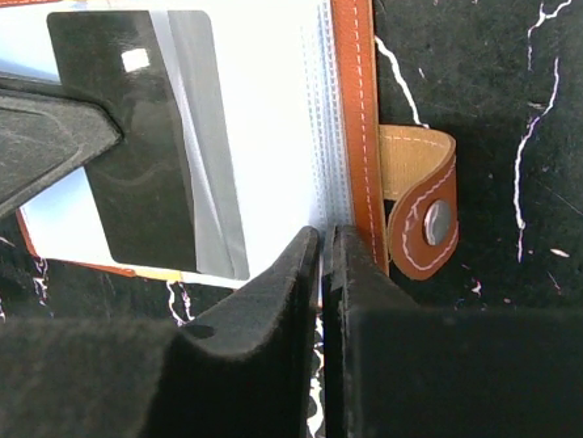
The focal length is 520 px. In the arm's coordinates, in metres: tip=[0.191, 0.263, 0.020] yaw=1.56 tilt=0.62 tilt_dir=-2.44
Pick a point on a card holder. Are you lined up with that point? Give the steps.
Card holder: at (364, 164)
Going straight down, the gripper lands at: (336, 221)
Gap right in the picture ≈ 0.011 m
Gap up in the picture ≈ 0.023 m
Picture right, in the arm's axes = (cos(yaw), sin(yaw)) = (cos(1.56), sin(1.56)) = (0.011, 1.000)
Picture up, in the arm's axes = (-sin(yaw), cos(yaw)) = (-1.000, 0.011)
Move = gap right × picture right + gap up × picture up = 0.011 × (0.011, 1.000) + 0.023 × (-1.000, 0.011) = (-0.023, 0.011) m
New position = tip + move = (0.191, 0.263) + (-0.023, 0.011) = (0.168, 0.274) m
Length of the move = √((-0.023)² + 0.011²) = 0.025 m
Lined up (within 0.02 m)? 0.025 ≥ 0.02, so no
